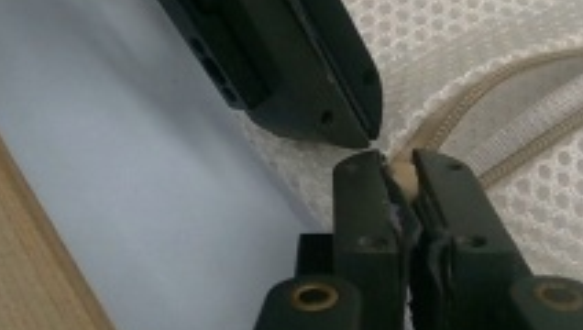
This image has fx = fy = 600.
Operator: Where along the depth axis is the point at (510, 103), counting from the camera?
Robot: 126 mm.
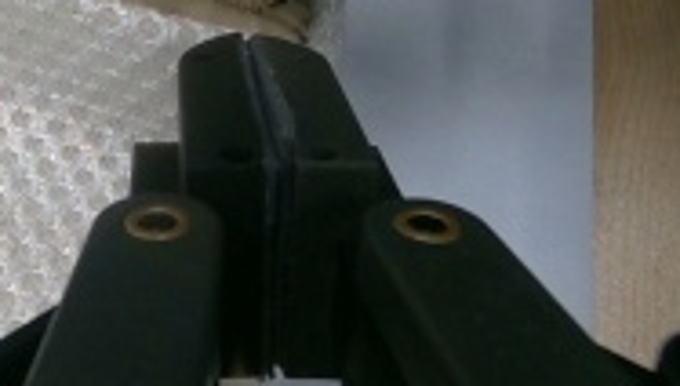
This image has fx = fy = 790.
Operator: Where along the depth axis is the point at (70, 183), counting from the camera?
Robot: 98 mm.
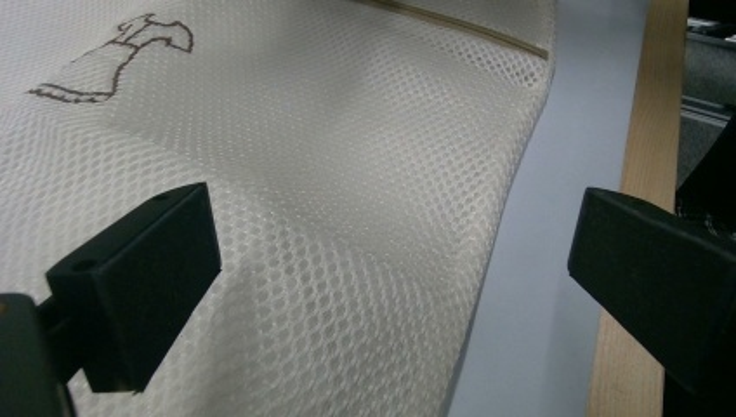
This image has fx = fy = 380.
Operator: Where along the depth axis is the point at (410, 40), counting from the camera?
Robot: 206 mm.
